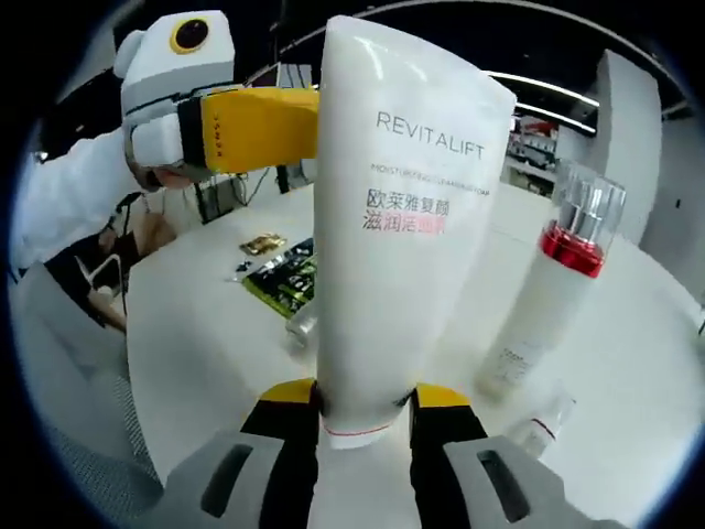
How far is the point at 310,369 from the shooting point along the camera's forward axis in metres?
0.171

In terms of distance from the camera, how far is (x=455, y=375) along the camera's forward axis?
165mm

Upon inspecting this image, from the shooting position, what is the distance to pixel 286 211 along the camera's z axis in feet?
1.521

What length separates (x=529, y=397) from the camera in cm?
13.7

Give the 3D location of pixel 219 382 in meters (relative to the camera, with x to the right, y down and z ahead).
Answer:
(-0.123, 0.090, 0.151)

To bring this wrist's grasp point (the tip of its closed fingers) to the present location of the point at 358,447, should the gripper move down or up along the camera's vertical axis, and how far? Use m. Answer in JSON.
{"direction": "down", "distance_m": 0.057}

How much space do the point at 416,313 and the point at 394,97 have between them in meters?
0.053

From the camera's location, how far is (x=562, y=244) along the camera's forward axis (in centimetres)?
8.0

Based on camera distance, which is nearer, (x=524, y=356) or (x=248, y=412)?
(x=524, y=356)

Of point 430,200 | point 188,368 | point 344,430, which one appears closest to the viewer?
point 430,200

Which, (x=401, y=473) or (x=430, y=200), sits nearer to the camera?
(x=430, y=200)

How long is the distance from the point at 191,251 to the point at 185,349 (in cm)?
24.2

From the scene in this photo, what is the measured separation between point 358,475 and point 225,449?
10.1 centimetres

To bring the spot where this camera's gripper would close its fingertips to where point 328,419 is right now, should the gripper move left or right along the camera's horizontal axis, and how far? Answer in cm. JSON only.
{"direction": "left", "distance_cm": 2.8}

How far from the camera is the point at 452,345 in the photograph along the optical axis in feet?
0.622

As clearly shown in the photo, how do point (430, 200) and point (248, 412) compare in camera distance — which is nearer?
point (430, 200)

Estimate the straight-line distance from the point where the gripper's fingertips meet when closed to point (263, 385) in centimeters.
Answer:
10.1

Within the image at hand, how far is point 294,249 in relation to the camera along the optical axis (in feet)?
1.027

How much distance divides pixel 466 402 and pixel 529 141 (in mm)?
6146

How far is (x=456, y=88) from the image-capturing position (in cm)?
3.4

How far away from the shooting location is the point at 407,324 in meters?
0.064

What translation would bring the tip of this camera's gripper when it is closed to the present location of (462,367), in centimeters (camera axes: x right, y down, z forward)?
(6.8, 2.1, 4.3)

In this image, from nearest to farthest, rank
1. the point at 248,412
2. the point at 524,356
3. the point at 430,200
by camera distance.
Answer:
the point at 430,200 < the point at 524,356 < the point at 248,412

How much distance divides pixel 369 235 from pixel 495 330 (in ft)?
0.680

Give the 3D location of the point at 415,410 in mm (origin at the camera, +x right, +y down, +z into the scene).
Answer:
(20, 54, 80)

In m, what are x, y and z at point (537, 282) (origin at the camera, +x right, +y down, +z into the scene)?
(0.088, 0.004, 0.097)

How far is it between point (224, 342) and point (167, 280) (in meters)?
0.197
